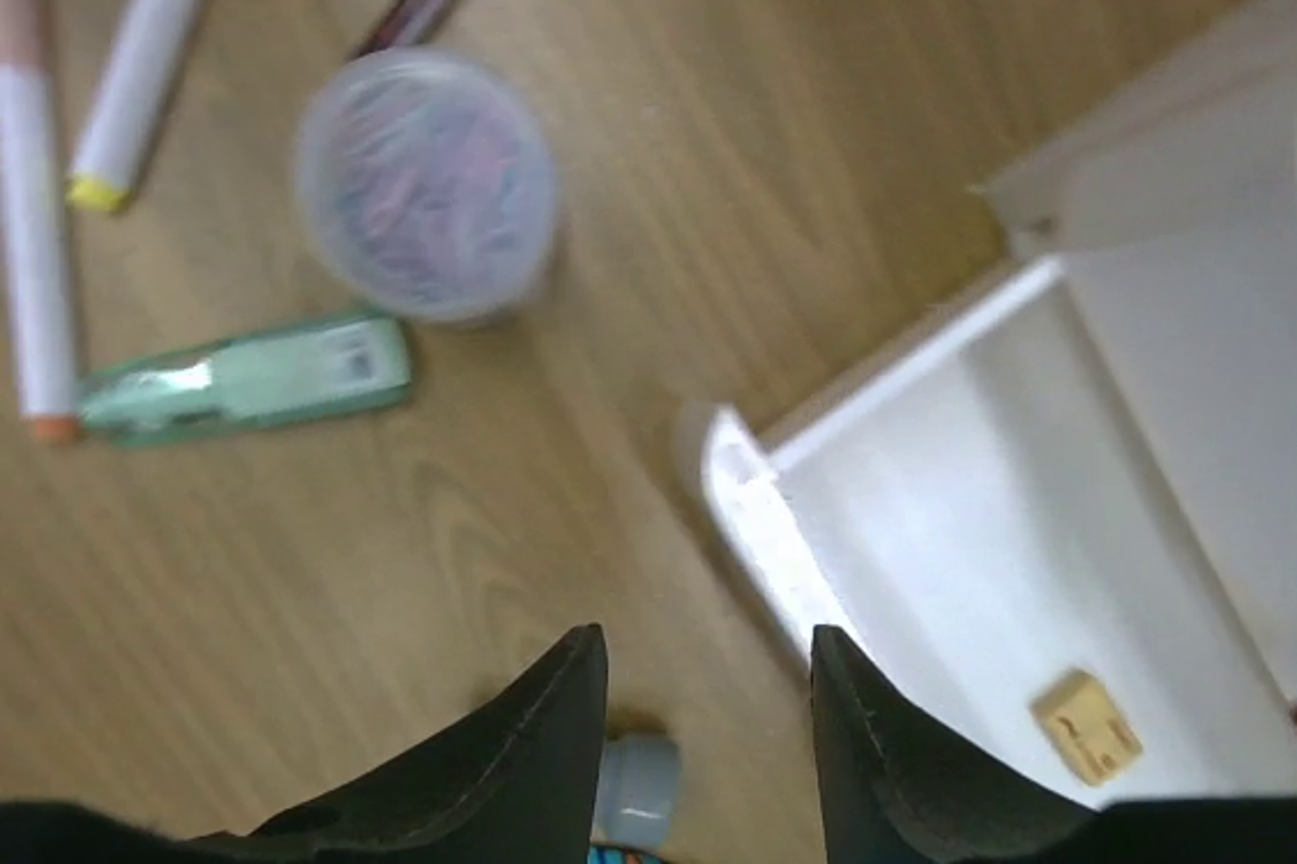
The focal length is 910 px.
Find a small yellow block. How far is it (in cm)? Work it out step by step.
Position in the image: (1076, 713)
Opposite edges: (1056, 684), (1119, 773)
Apparent size = √((1119 − 1056)² + (773 − 684)²) = 109 px
Physical size ≈ 3.5 cm
Depth = focal length × physical size ÷ apparent size = 910 × 3.5 ÷ 109 = 29.2 cm
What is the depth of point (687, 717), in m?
0.290
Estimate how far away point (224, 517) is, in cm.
25.7
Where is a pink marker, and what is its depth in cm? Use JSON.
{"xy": [42, 332], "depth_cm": 23.4}
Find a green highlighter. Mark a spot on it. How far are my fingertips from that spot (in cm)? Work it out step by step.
Where the fingertips would meet: pixel (706, 647), depth ≈ 14.9 cm
Green highlighter: pixel (339, 362), depth ≈ 24.3 cm
Ahead = object depth − fingertip depth = 24.3 − 14.9 = 9.4 cm
Right of the fingertips ≈ -10.3 cm
Down from the fingertips ≈ -6.4 cm
Straight-line distance = √(ahead² + right² + down²) = √(9.4² + (-10.3)² + (-6.4)²) = 15.3 cm
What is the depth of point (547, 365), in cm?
26.6
